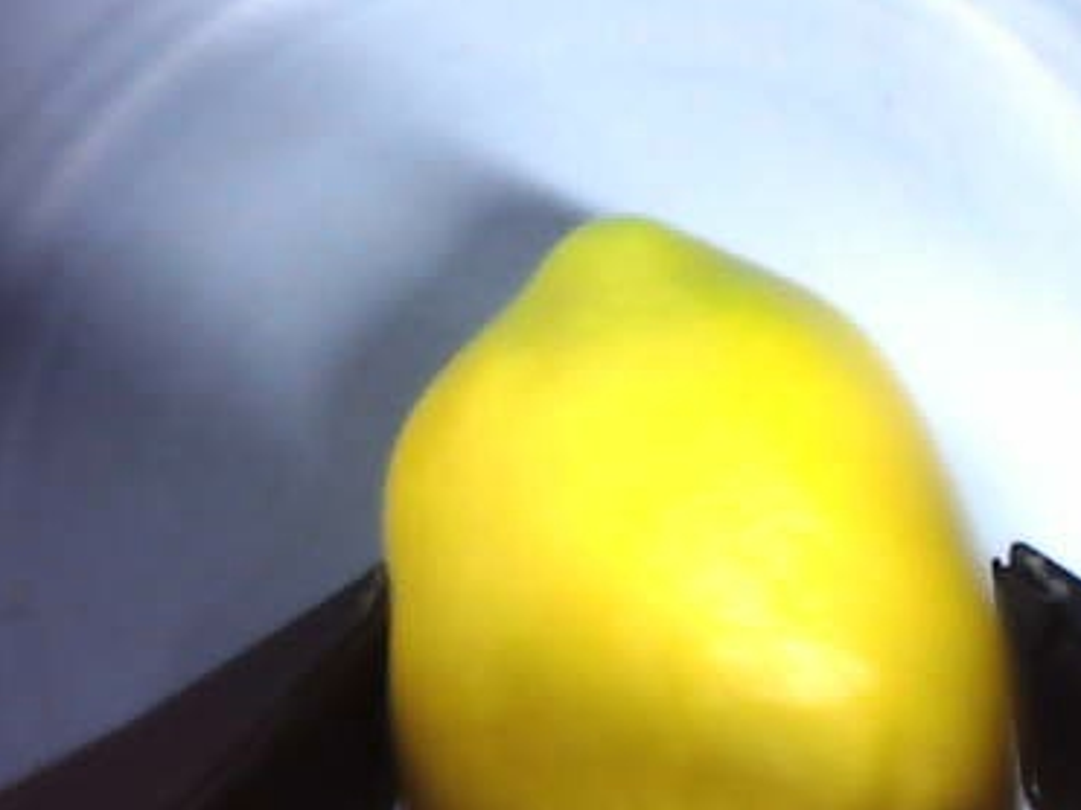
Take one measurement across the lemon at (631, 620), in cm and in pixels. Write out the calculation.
Actual size ≈ 5.1 cm
Edges: (388, 620), (997, 620)
Size in pixels = 997 - 388 = 609 px
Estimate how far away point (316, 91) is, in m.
0.175
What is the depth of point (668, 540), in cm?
10.1
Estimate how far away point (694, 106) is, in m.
0.179
